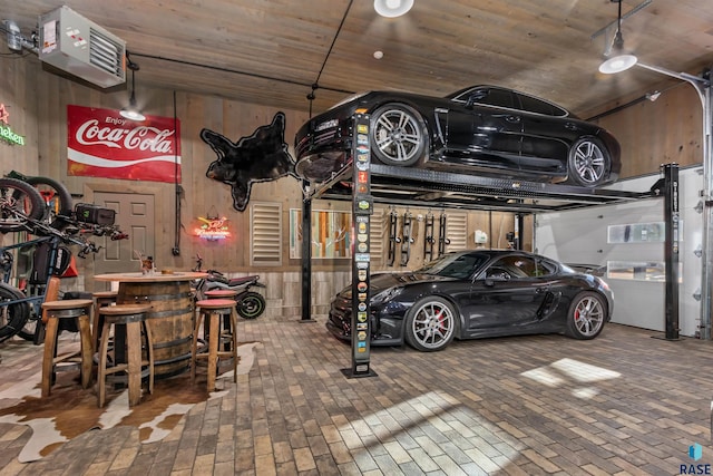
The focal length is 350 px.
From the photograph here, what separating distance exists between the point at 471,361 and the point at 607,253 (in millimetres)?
4061

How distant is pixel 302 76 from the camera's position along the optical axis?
5.24 metres

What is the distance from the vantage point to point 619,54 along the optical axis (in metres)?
3.50

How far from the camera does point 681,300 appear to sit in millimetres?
5070

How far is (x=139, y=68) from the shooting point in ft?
16.5

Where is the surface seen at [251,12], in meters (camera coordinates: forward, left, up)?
(3.80, 1.15, 2.46)

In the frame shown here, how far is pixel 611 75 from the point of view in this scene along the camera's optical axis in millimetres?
5227

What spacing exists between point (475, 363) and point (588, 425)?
1.30 meters

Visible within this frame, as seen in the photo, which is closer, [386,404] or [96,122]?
[386,404]

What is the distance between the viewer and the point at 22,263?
4.73 metres

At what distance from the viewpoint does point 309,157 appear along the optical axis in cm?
381

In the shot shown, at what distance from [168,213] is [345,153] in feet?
12.4

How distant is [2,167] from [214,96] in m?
3.00

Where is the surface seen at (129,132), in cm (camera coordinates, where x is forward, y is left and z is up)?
(564, 368, 172)

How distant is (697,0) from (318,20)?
4.00m

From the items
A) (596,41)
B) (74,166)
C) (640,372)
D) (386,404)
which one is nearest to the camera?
(386,404)

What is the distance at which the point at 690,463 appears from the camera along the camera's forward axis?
1.88m

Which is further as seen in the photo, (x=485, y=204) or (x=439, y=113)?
(x=485, y=204)

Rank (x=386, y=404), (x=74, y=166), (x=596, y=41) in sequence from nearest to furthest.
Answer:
1. (x=386, y=404)
2. (x=596, y=41)
3. (x=74, y=166)

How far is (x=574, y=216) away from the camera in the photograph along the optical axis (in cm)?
659

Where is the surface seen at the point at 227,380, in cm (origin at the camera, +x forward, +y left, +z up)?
(302, 112, -124)

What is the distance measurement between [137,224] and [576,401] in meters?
6.18
